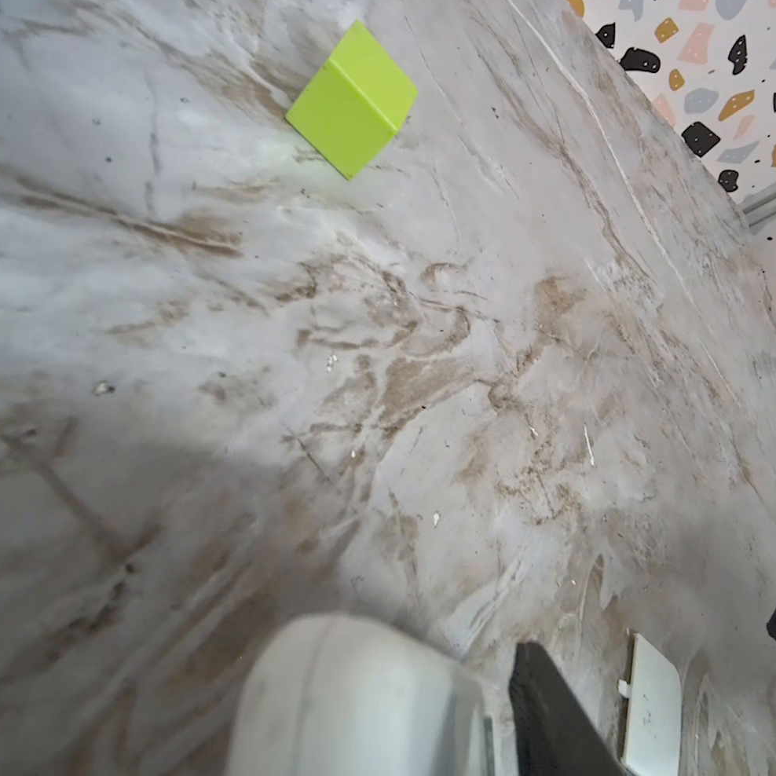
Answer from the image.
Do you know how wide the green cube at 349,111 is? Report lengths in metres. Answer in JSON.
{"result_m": 0.039}
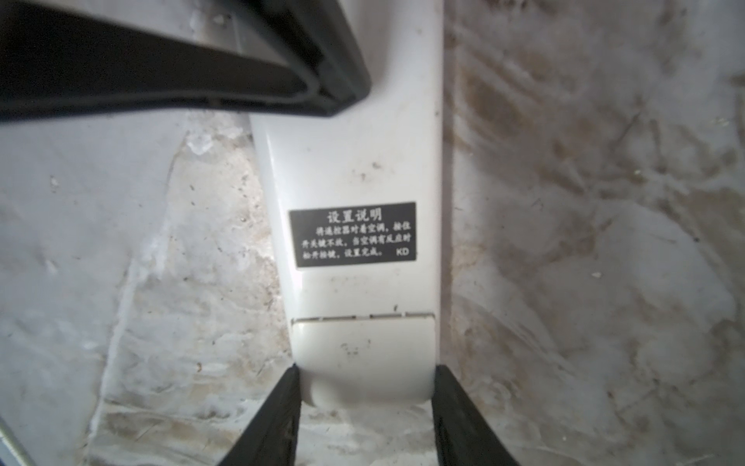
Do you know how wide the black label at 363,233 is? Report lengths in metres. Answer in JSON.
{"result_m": 0.016}
